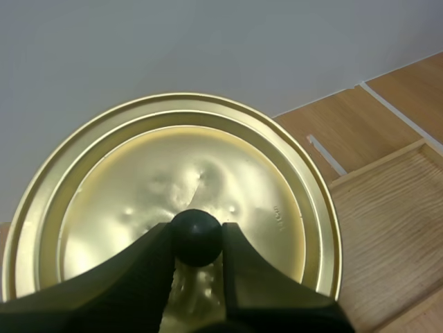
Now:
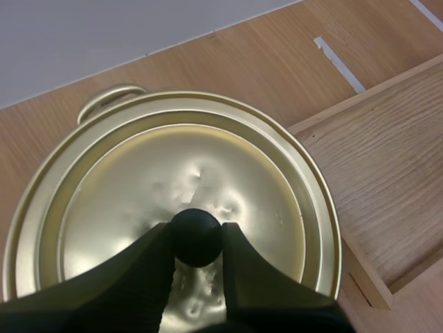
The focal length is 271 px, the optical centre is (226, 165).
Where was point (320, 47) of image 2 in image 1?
[311, 142]
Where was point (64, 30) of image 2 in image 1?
hidden
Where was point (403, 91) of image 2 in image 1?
[377, 175]
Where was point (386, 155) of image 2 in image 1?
[362, 226]
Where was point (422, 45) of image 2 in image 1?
[394, 138]
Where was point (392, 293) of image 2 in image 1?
out of view
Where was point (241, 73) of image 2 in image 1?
hidden
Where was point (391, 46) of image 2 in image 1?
[369, 140]
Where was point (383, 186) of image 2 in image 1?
[360, 250]
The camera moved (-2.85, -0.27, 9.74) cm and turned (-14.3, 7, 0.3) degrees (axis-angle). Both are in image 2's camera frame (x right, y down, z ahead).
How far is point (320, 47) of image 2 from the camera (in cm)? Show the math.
Match in image 1: (311, 142)
Lens distortion: small
With the camera's turn undone = (311, 142) rotated by (14.3, -7, -0.3) degrees = (279, 72)
Parallax in x = 279 - 320 = -41 px
Pixels from centre = 279 - 226 = 53 px
Depth = (focal length · move right - pixels from centre · move ahead) / parallax = (271 · (-2.85) - 53 · 9.74) / (-41) = (-772.35 - 516.22) / (-41) = -1288.57 / (-41) = 31.4 cm
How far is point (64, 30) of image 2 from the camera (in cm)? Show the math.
Match in image 1: hidden, so can't triangulate
Estimated depth ≈ 25.7 cm
